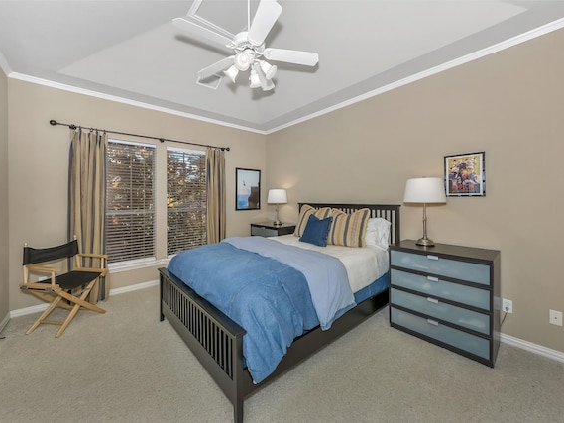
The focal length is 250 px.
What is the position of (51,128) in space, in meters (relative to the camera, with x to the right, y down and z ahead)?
(-2.88, -1.04, 3.15)

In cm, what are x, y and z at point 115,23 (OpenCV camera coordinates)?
(-160, -181, 241)

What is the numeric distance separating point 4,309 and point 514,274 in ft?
17.3

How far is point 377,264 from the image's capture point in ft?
8.80

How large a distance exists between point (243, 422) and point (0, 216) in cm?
319

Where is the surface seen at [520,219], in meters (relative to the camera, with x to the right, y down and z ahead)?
(2.23, 0.07, 2.25)

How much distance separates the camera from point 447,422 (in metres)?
1.51

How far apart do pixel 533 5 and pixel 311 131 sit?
2827 millimetres

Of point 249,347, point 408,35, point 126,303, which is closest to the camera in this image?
point 249,347

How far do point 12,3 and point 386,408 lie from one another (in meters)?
4.15

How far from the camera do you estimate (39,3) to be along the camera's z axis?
208 cm

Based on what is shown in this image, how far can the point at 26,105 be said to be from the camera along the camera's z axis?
3003 millimetres

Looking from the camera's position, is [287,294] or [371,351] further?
[371,351]

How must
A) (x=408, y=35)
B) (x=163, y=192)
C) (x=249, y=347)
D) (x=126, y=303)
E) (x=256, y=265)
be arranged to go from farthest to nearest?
(x=163, y=192) > (x=126, y=303) > (x=408, y=35) > (x=256, y=265) > (x=249, y=347)

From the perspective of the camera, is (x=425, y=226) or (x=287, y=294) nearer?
(x=287, y=294)

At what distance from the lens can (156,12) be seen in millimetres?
2400

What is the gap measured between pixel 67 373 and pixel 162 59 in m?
3.44

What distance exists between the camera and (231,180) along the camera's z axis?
480 cm

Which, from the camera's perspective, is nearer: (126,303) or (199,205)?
(126,303)

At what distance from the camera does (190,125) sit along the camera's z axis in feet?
14.0

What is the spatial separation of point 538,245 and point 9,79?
5.76 meters

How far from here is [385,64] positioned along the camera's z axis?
277cm

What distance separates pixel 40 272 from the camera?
3077 mm
